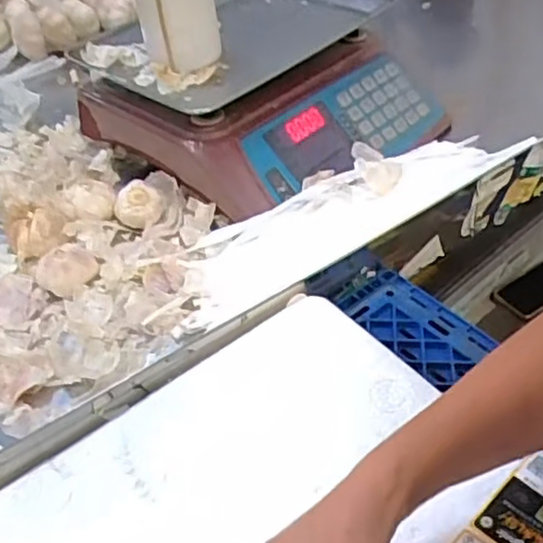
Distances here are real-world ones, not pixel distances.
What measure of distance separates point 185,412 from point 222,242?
20.5cm

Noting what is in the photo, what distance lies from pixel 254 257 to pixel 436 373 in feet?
0.666

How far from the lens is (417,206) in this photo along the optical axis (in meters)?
0.665

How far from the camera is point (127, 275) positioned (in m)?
0.652

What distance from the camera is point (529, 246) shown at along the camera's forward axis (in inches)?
45.03

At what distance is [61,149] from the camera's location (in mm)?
834

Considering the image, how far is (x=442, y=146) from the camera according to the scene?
0.782 m

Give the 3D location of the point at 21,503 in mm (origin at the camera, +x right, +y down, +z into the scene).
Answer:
(-185, 172, 487)

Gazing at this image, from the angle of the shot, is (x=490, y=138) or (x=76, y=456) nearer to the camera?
(x=76, y=456)

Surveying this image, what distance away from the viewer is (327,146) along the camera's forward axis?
0.731 m

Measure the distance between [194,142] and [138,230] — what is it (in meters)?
0.108

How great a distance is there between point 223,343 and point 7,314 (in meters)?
0.217

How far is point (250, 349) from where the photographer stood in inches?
22.72

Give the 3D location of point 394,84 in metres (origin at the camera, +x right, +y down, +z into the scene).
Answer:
(0.141, -0.210, 0.788)

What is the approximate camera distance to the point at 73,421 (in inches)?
20.56

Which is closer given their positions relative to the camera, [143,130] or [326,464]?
[326,464]

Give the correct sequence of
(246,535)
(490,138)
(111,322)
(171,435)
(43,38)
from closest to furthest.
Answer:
(246,535) → (171,435) → (111,322) → (43,38) → (490,138)

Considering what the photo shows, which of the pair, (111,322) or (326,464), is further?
(111,322)

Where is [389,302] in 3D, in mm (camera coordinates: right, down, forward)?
(114, 30, 639)

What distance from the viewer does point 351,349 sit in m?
0.563

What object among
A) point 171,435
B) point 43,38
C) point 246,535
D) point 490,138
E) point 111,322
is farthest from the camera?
point 490,138

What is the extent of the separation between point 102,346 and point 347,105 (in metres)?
0.376

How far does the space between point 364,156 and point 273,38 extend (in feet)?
0.749
